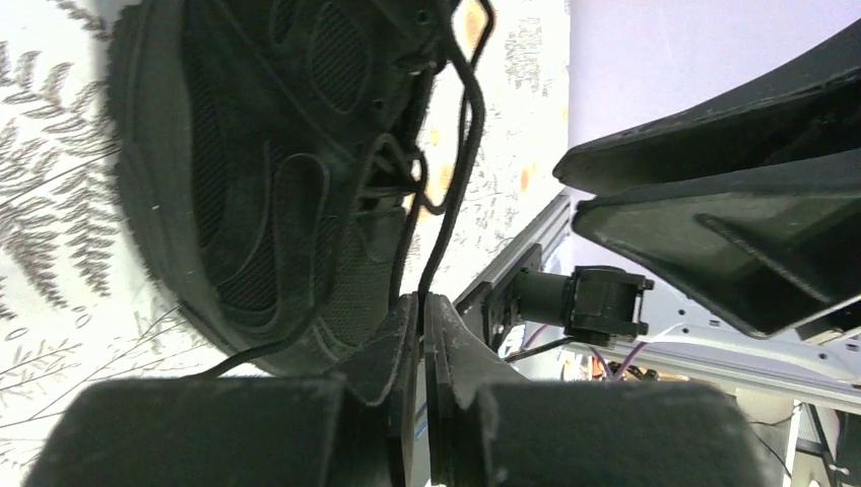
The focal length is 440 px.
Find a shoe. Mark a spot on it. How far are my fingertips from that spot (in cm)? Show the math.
Where the fingertips would meet: at (426, 303), depth ≈ 14.9 cm
Shoe: at (270, 91), depth ≈ 13.8 cm
Forward = object depth - fingertip depth = 13.8 - 14.9 = -1.1 cm
Right of the fingertips ≈ -4.9 cm
Down from the fingertips ≈ -6.8 cm
Distance = √(forward² + right² + down²) = √((-1.1)² + (-4.9)² + (-6.8)²) = 8.5 cm
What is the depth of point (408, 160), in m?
0.173
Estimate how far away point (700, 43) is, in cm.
62.6
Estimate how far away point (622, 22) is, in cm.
66.0
